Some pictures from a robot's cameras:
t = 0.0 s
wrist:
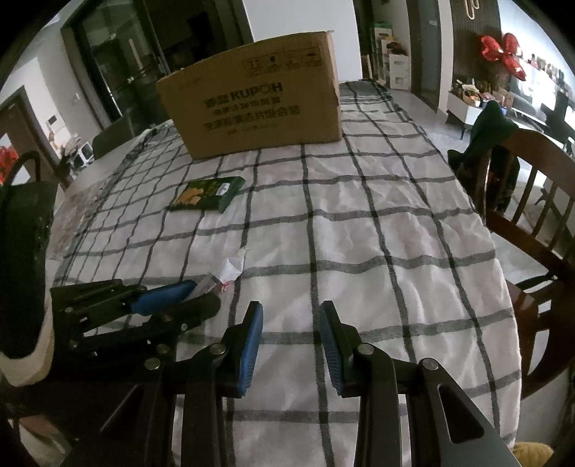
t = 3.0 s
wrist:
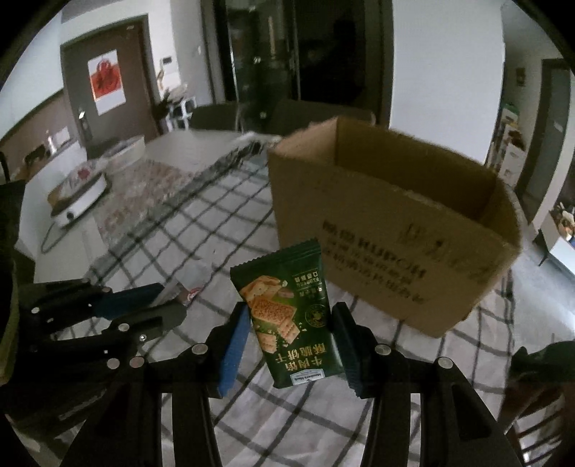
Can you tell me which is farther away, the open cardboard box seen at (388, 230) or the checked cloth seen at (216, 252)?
checked cloth
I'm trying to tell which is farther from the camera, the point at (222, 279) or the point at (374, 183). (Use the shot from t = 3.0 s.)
point at (222, 279)
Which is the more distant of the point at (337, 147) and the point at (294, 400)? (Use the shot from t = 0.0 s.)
point at (337, 147)
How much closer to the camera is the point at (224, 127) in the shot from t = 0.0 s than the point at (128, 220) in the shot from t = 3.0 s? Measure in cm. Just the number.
14.1
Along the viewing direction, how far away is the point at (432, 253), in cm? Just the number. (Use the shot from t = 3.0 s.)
14.0
